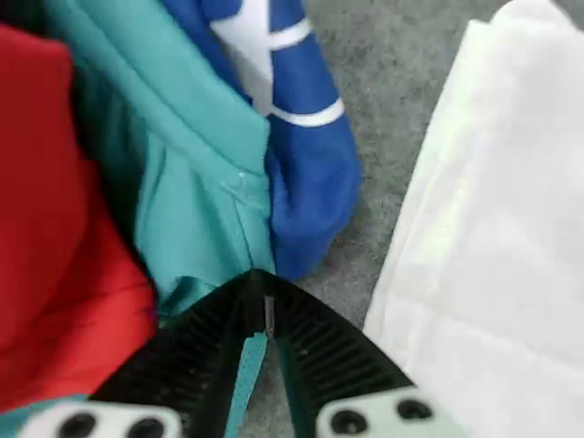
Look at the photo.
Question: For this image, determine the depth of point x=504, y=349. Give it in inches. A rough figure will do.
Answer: Looks like 6 inches.

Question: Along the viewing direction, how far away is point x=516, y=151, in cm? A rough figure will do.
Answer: Close to 14 centimetres.

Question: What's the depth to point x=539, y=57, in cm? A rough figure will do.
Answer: That's 13 centimetres.

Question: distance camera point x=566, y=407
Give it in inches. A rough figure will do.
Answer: It's about 6 inches away.

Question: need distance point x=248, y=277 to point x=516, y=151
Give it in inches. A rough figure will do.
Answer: Roughly 4 inches in a straight line.

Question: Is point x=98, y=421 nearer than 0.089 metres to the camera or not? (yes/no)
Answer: Yes

